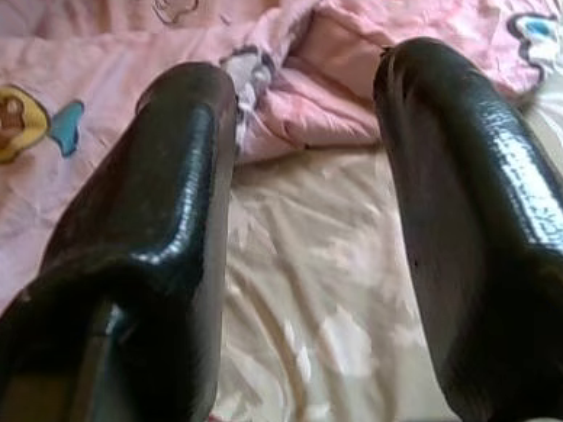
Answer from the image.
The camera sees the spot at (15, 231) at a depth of 0.418 m.
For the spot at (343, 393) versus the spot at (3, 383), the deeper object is the spot at (343, 393).
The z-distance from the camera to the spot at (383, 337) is 0.425 m.
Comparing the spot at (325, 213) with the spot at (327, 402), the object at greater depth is the spot at (325, 213).
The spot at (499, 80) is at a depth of 0.514 m.
